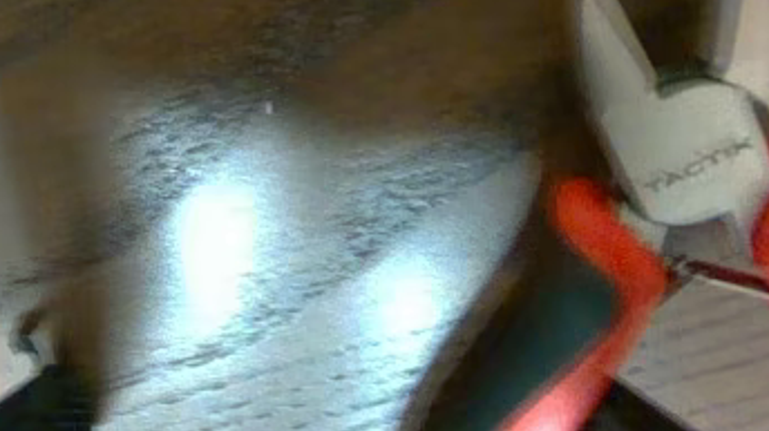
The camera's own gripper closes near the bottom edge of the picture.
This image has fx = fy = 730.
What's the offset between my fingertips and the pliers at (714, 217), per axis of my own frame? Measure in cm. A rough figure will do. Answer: Right 4 cm, up 3 cm, back 1 cm
